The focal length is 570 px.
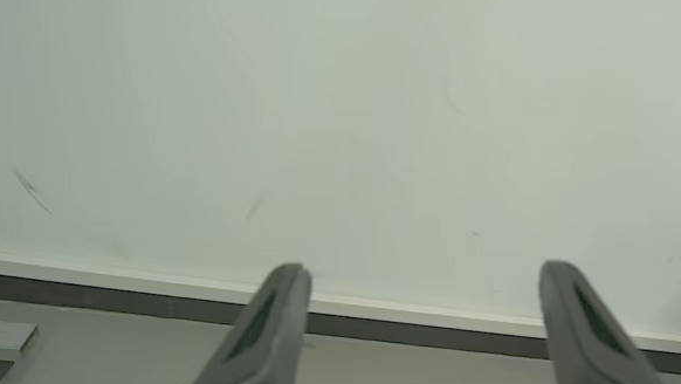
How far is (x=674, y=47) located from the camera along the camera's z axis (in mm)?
582

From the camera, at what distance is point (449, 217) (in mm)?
697

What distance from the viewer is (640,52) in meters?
0.587

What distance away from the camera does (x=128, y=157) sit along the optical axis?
686 millimetres

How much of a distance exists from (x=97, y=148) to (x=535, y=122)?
494 millimetres

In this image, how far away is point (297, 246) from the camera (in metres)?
0.729

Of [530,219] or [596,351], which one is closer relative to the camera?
[596,351]

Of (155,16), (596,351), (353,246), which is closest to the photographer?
(596,351)

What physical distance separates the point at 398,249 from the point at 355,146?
150mm

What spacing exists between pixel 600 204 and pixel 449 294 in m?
0.226

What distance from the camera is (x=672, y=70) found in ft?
1.944

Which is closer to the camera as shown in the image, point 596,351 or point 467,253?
point 596,351

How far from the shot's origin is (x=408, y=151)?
660mm

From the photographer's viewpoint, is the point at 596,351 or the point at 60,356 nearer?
the point at 596,351

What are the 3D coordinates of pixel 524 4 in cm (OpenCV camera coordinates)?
(18.7, -19.1, 57.6)

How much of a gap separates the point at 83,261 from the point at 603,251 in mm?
665

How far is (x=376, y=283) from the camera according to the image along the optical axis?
0.751 metres

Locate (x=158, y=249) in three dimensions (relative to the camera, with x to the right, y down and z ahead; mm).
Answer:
(-225, 73, 744)

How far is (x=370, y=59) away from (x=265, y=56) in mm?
110

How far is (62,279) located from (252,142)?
31.2 centimetres

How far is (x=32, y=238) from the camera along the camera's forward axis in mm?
748

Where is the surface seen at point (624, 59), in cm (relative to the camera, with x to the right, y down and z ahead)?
(30.4, -14.4, 59.2)

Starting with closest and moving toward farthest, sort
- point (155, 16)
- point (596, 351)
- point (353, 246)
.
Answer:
point (596, 351) → point (155, 16) → point (353, 246)
